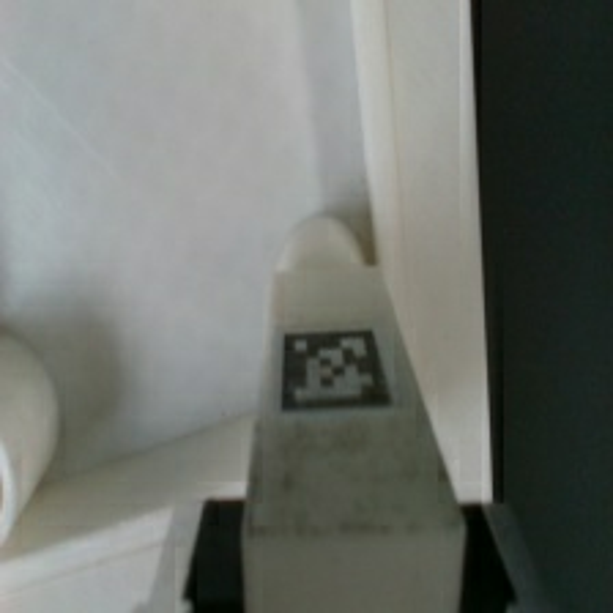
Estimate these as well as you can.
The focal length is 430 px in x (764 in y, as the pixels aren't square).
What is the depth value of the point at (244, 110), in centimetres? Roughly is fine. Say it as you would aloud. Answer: Fourteen centimetres
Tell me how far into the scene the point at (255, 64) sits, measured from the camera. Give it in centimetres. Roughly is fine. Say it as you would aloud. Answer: Fourteen centimetres
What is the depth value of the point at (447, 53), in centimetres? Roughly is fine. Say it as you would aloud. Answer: Eleven centimetres
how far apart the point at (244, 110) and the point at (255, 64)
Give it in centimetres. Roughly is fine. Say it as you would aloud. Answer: One centimetre
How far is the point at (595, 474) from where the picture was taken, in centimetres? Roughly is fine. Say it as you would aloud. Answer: Seventeen centimetres
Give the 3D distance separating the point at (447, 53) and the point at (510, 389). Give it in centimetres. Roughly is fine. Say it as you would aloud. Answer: Eight centimetres
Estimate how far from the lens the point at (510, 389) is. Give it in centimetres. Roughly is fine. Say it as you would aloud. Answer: Sixteen centimetres
